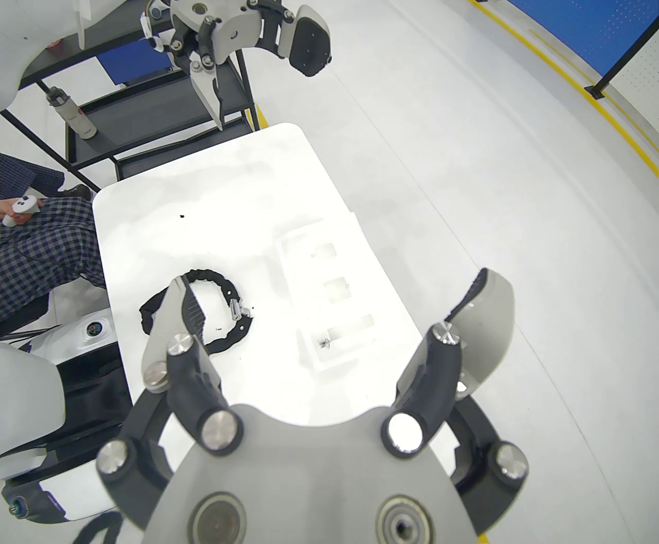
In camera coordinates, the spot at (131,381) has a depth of nineteen inches.
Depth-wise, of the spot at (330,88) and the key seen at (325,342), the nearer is the key seen at (325,342).
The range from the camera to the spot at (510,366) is forty-one inches.
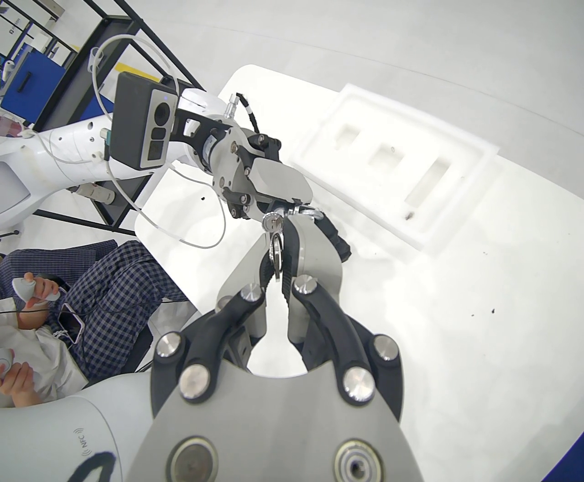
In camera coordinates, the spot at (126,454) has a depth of eleven inches.
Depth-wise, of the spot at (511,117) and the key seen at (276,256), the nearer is the key seen at (276,256).
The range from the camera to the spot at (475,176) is thirteen inches.
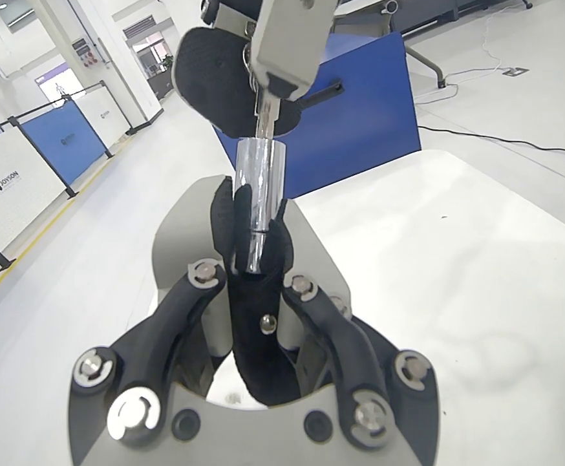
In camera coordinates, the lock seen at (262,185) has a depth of four inches.
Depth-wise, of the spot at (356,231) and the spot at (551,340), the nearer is the spot at (551,340).
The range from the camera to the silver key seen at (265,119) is five inches.
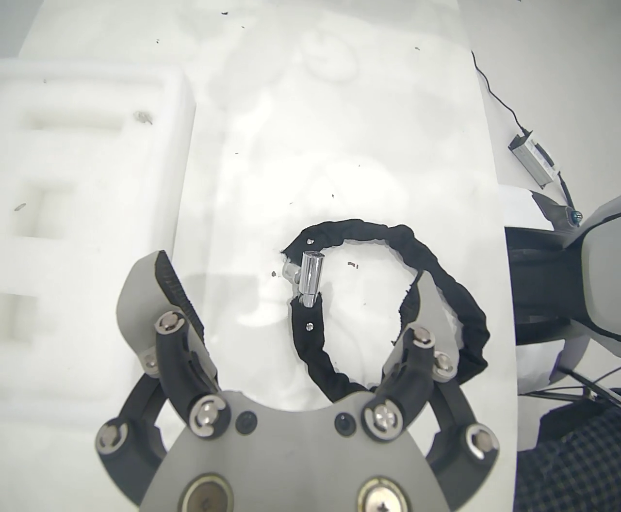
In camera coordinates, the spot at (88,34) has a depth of nine inches.
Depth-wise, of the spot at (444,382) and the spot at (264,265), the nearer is the spot at (444,382).
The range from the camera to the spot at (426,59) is twelve inches.
